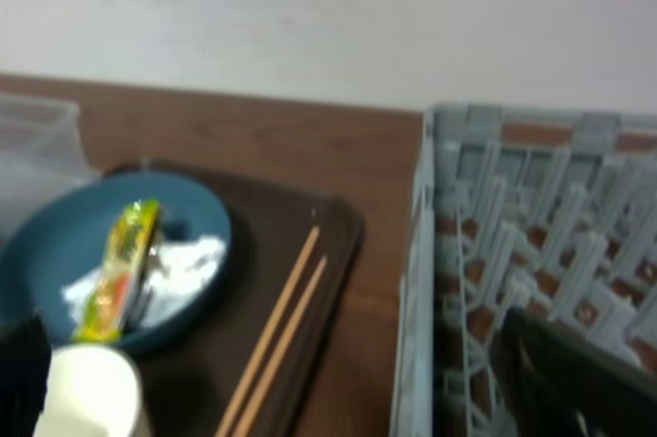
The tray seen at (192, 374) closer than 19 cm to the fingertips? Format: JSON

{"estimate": false}

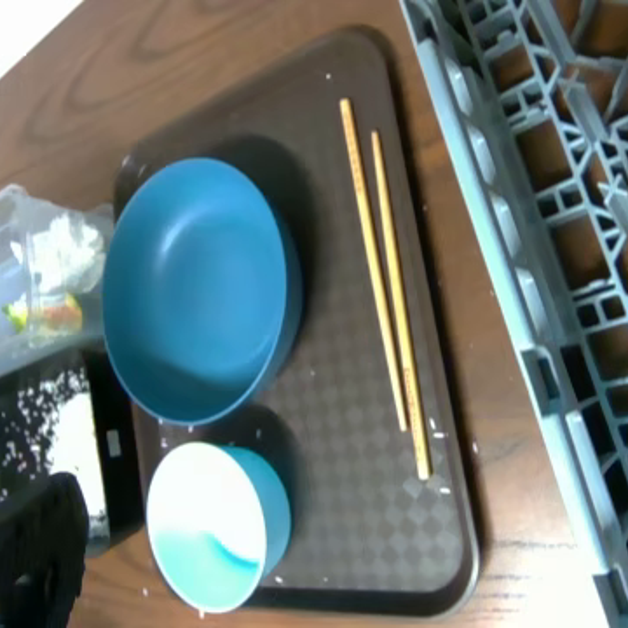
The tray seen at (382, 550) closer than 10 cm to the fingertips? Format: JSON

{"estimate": false}

